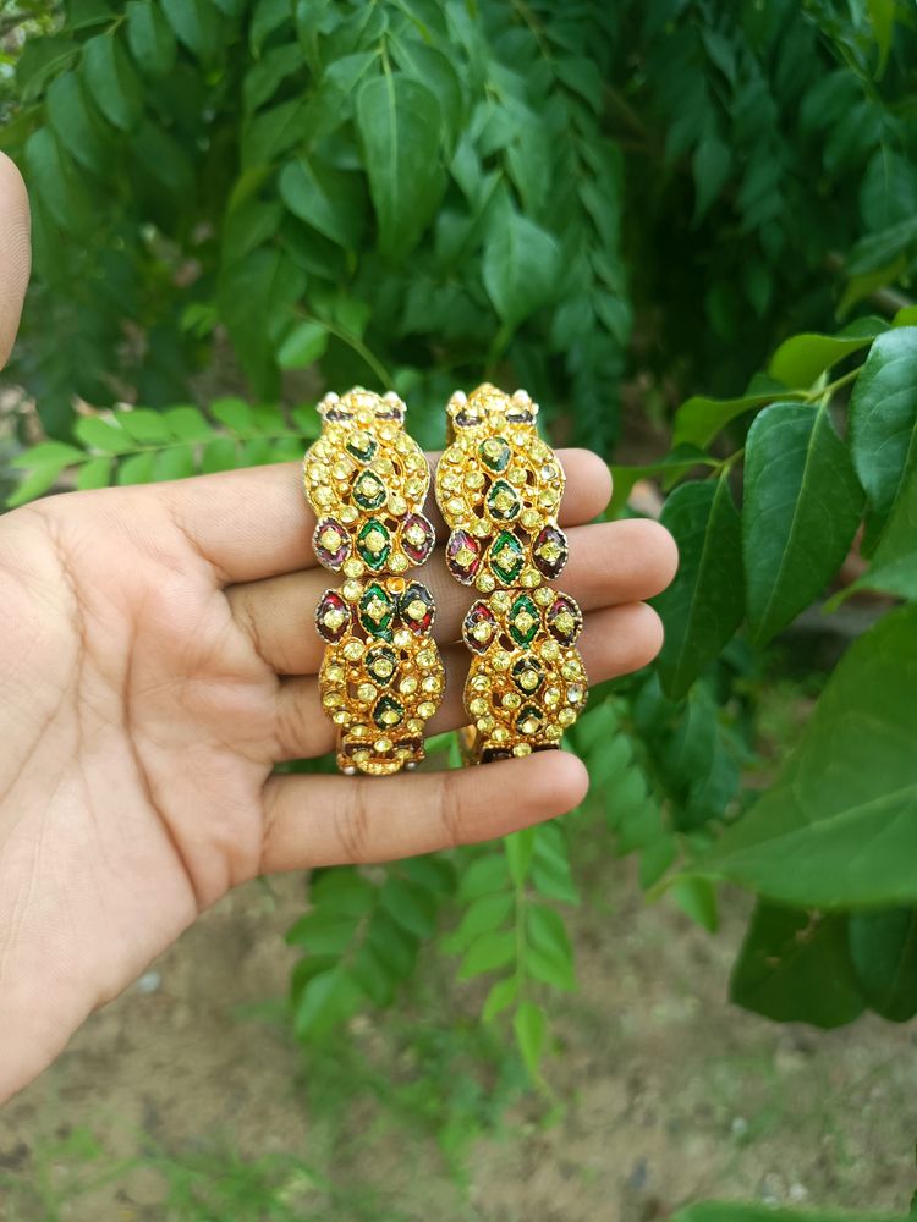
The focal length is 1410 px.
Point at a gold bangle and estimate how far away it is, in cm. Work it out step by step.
Position in the image: (373, 585)
Opposite edges: (358, 387), (388, 772)
Apparent span = √((388 - 358)² + (772 - 387)²) = 386 px
Actual span ≈ 7.1 cm
Distance = focal length × actual span / apparent span = 1410 × 7.1 / 386 = 25.9 cm
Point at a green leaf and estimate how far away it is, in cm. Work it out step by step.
Position in the image: (794, 513)
Opposite edges: (774, 636), (806, 406)
Apparent span = √((806 - 774)² + (636 - 406)²) = 232 px
Actual span ≈ 3.6 cm
Distance = focal length × actual span / apparent span = 1410 × 3.6 / 232 = 21.9 cm
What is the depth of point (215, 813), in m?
0.28
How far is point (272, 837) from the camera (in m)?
0.29
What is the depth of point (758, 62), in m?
0.33
